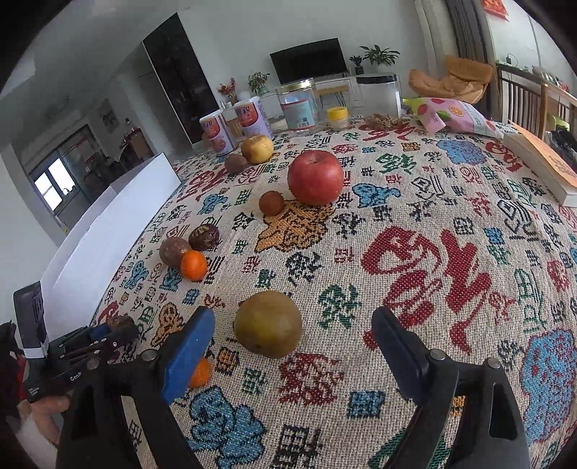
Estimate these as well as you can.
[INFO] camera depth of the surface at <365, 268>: 183 mm.
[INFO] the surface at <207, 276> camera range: 234 mm.
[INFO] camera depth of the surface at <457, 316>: 126 mm.
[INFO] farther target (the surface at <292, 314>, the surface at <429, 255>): The surface at <429, 255>.
